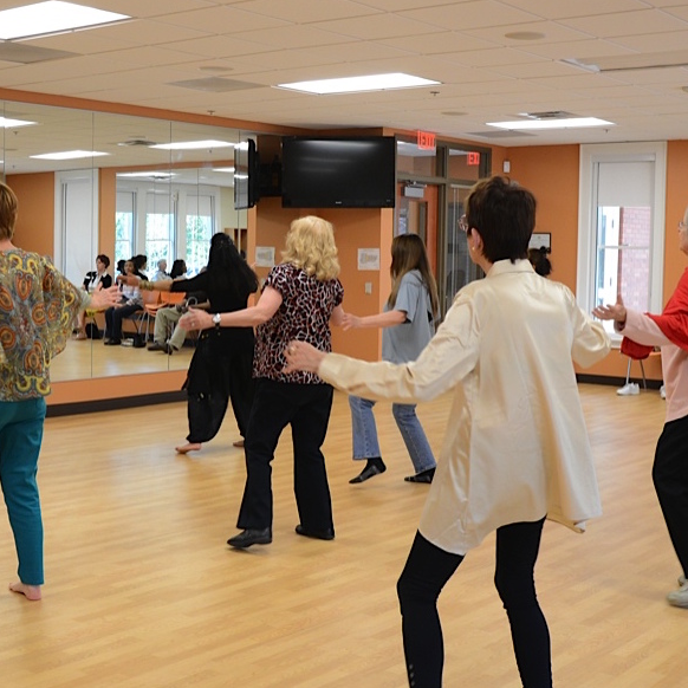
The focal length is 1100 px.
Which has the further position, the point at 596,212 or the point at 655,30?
the point at 596,212

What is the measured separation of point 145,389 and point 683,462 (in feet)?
23.3

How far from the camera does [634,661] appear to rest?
3.93 meters

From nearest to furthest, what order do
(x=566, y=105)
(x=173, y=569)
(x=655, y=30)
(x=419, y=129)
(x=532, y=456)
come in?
(x=532, y=456), (x=173, y=569), (x=655, y=30), (x=566, y=105), (x=419, y=129)

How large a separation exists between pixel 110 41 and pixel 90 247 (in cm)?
341

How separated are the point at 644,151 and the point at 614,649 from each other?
10207 millimetres

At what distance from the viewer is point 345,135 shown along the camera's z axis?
1223cm

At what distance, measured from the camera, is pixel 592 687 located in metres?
3.66

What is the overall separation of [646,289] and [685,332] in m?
9.59

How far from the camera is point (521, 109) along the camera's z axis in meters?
10.6

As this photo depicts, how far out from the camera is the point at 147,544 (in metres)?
5.39

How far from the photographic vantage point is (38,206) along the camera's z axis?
9.86 metres

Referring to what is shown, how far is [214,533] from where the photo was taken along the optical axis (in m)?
5.62

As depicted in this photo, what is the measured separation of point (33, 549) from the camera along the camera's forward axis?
4.40m

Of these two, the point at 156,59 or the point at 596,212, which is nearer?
the point at 156,59

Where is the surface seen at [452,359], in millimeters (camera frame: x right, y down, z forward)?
(270, 40, 2762)

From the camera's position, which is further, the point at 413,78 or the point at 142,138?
the point at 142,138

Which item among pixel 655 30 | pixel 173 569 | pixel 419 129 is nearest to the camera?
pixel 173 569

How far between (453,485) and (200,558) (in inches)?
101

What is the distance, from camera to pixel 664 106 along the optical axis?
1030 cm

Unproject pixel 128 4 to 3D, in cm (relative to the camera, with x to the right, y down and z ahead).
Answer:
(-120, -190, 613)

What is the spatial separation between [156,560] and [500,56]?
441 cm

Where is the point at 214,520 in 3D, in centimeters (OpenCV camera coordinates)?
(-69, 95, 589)
